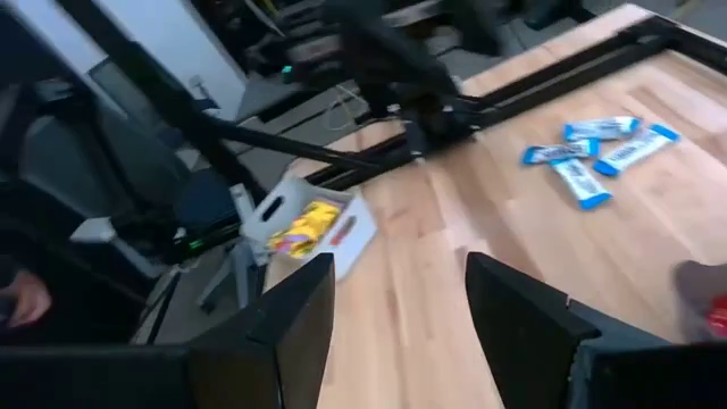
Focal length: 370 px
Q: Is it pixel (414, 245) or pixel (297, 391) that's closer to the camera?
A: pixel (297, 391)
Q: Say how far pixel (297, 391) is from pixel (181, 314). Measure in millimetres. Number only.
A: 2352
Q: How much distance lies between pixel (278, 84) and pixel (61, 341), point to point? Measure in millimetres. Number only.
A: 1762
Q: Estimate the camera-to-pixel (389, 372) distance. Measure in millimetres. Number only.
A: 418
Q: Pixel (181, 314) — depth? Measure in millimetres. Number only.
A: 2084
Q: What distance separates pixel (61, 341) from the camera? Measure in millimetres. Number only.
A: 1797
